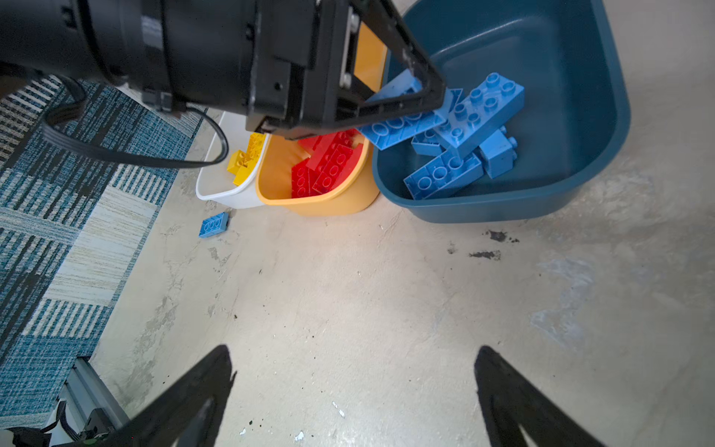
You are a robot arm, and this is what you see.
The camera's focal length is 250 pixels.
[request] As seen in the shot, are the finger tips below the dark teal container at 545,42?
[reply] Yes.
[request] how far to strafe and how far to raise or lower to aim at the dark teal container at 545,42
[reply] Right 18.9 cm; up 12.6 cm.
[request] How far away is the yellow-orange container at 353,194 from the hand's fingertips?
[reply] 17.6 cm.
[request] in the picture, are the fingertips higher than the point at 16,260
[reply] No.
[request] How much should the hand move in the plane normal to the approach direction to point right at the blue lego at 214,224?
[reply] Left 24.9 cm; down 11.4 cm.
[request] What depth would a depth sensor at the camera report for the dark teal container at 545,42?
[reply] 25.0 cm.
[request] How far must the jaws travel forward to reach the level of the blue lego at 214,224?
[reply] 33.1 cm.
